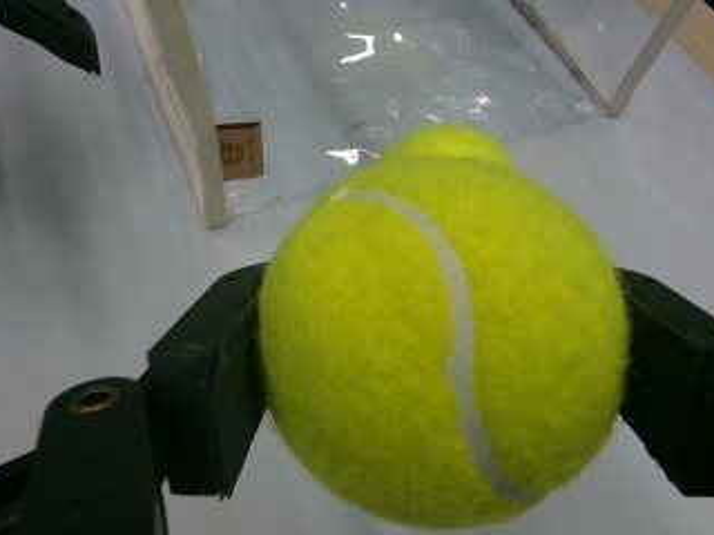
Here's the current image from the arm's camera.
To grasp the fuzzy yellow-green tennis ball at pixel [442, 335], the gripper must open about 6 cm.
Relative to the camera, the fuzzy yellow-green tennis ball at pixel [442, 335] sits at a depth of 6 cm.
